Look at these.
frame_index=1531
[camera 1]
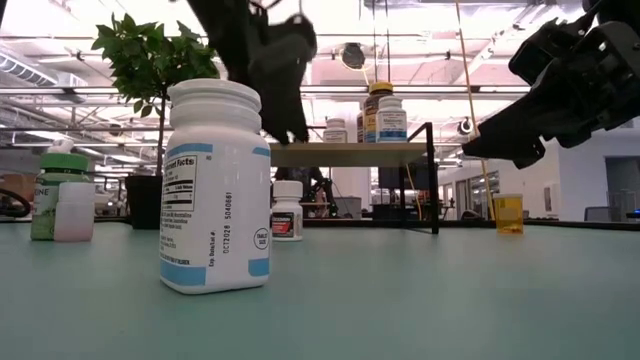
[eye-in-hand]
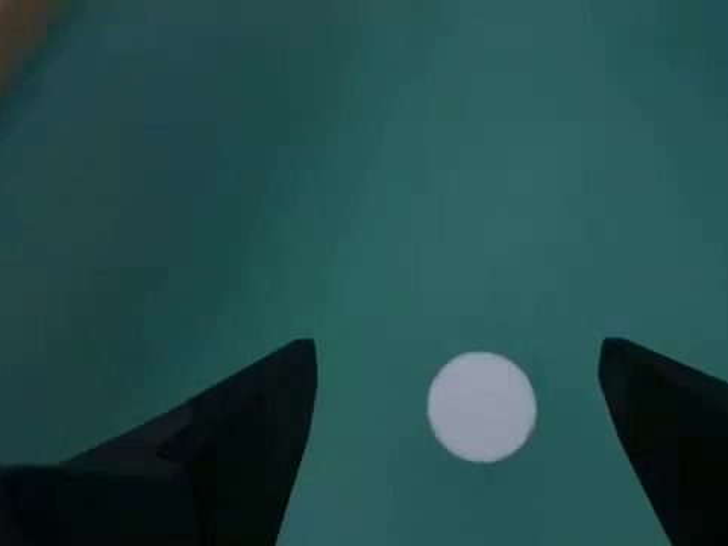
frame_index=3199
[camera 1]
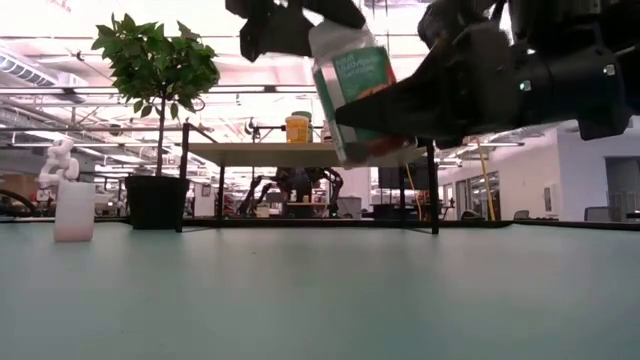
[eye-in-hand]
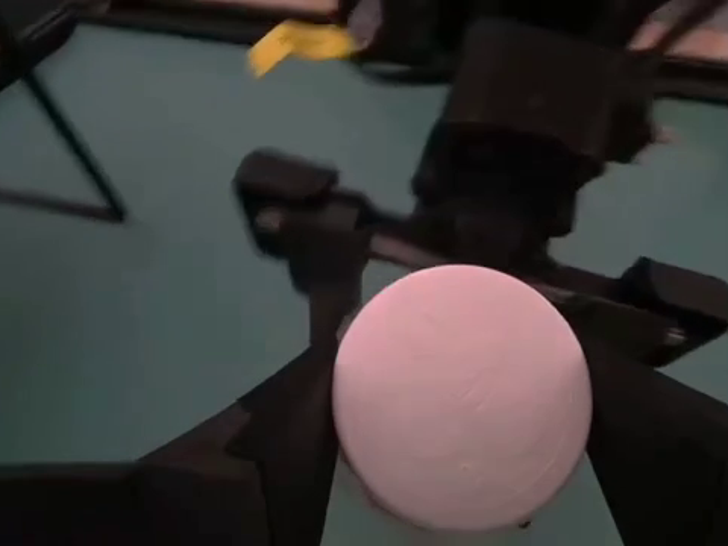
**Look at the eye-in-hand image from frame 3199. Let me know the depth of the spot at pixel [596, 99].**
roughly 13.2 cm

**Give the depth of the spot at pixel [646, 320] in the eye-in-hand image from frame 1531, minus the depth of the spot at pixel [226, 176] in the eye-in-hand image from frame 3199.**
-23.0 cm

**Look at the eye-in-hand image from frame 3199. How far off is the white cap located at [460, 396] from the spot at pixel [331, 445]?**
roughly 2.6 cm

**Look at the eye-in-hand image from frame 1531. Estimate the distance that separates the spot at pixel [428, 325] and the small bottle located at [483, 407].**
roughly 8.0 cm

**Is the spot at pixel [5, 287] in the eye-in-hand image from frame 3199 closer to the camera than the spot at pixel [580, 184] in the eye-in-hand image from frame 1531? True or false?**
false

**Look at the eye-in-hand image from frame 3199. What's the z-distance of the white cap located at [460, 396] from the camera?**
roughly 7.9 cm

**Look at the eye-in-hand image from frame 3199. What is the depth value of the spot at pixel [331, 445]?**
roughly 8.9 cm

